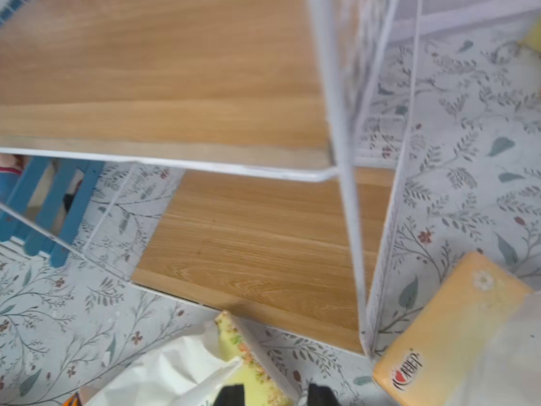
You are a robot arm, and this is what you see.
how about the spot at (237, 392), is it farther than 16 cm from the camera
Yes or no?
No
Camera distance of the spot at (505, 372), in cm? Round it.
20
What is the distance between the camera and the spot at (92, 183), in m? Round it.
0.54
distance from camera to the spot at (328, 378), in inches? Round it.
11
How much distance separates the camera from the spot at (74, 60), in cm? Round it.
18
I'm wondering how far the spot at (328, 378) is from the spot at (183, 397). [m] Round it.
0.13
